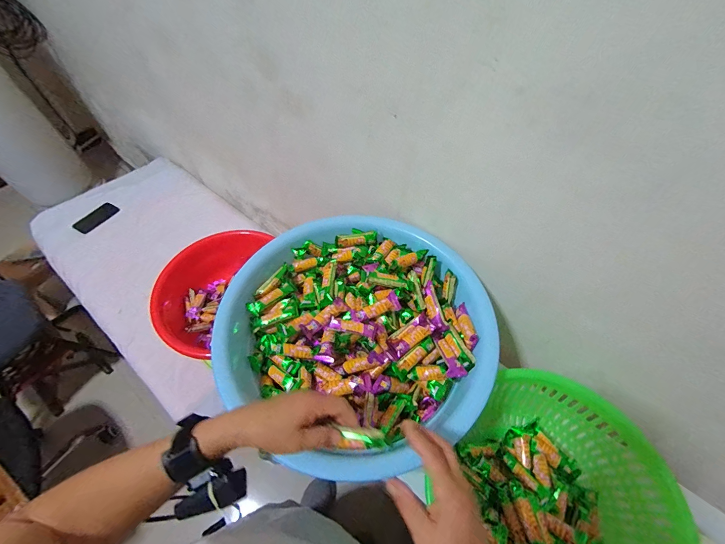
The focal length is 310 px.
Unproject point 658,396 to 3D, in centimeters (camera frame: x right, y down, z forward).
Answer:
(50.4, 21.2, 52.9)

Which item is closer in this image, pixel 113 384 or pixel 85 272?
pixel 85 272

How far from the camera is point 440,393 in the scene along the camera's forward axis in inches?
19.94

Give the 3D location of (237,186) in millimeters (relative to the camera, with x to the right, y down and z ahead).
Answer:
(-492, -339, 1223)

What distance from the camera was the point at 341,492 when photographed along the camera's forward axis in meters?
1.227

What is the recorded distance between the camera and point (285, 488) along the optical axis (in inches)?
46.74

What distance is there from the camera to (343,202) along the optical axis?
854 mm

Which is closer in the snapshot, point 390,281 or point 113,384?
point 390,281

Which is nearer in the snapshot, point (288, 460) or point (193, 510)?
point (193, 510)

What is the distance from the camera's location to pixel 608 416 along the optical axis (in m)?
0.506

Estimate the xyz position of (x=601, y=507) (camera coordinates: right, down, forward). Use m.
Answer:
(0.400, 0.393, 0.518)

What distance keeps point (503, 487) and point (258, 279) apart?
0.533m

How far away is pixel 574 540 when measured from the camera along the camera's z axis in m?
0.446

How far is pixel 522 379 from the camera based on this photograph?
539 millimetres

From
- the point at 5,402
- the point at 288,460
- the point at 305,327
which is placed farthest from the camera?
the point at 5,402

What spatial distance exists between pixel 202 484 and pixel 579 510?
1.867 feet

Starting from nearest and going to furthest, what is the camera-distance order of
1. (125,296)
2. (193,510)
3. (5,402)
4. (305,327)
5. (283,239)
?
(193,510)
(305,327)
(283,239)
(125,296)
(5,402)

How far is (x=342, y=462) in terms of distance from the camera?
1.340ft

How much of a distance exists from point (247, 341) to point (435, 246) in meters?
0.396

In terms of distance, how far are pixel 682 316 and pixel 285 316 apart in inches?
24.86

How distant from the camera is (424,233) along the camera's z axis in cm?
62.5

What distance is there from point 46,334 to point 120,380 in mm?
364

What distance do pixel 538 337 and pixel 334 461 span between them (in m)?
0.466
